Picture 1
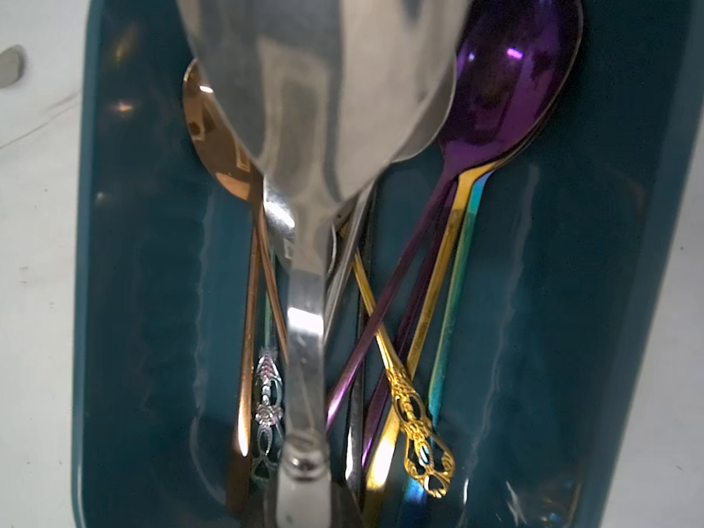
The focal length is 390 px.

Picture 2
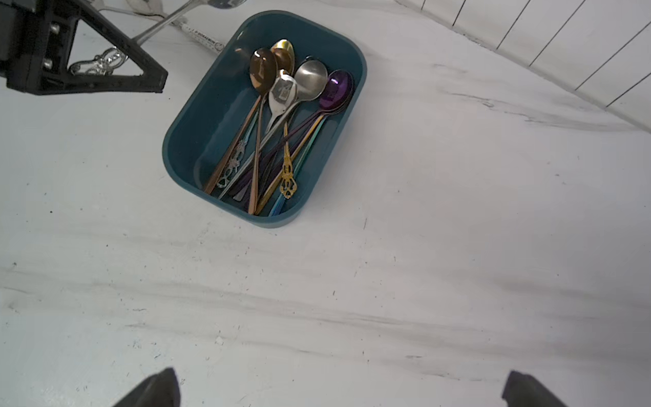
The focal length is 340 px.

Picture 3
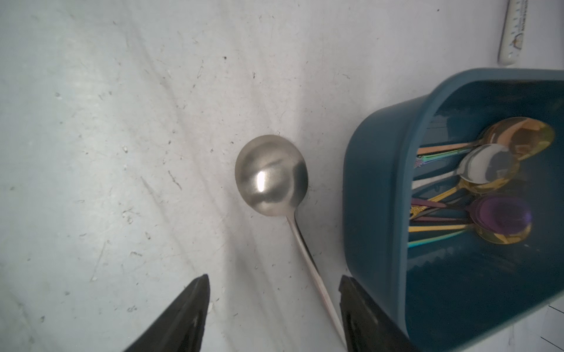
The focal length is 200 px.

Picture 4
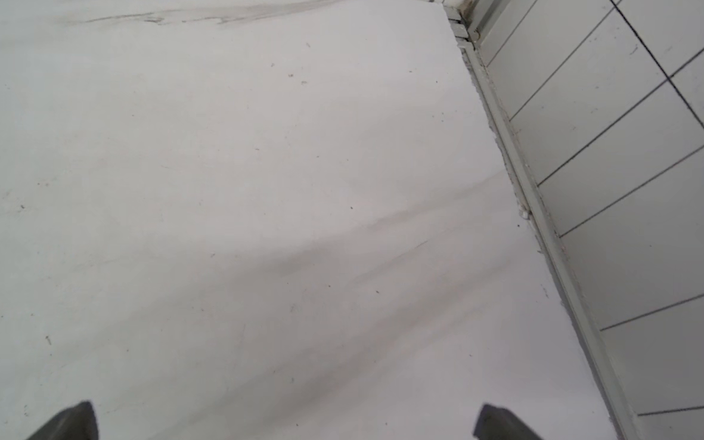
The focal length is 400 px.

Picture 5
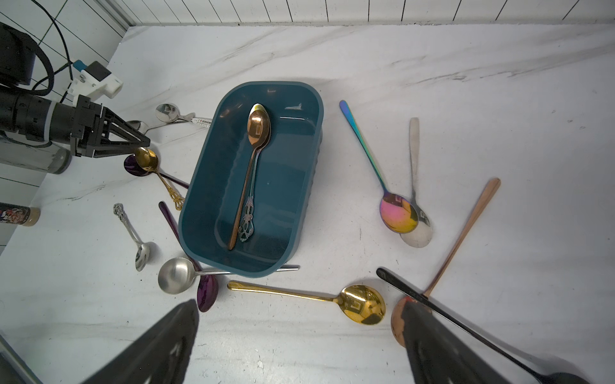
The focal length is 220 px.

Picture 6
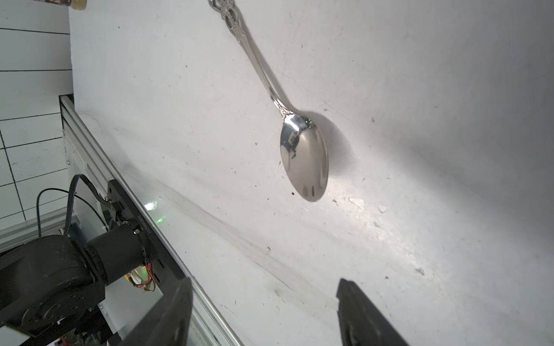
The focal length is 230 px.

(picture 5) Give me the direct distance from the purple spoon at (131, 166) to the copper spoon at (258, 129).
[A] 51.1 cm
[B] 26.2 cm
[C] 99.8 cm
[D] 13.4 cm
B
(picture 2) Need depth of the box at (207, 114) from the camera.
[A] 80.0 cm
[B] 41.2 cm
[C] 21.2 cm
B
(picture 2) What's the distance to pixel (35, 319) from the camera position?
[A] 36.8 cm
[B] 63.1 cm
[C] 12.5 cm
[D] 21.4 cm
A
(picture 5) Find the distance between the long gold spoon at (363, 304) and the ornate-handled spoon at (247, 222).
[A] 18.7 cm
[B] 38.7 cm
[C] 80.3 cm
A
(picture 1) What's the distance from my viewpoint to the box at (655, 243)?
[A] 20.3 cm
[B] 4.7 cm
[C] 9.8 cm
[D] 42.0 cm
C
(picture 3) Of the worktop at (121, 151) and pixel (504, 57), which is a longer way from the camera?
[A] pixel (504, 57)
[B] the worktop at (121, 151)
A
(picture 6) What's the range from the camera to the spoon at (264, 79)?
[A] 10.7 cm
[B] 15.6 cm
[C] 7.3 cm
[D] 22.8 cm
B
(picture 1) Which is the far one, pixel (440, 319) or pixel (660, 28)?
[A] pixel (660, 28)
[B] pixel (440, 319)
B
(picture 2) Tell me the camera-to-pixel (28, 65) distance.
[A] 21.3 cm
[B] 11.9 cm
A
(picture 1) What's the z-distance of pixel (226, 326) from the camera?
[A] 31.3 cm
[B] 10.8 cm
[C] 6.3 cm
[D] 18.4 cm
D
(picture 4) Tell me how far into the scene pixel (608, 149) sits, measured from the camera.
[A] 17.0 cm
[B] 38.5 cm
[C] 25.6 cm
B
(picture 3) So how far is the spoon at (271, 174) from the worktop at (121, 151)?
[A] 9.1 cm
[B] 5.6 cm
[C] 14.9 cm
A
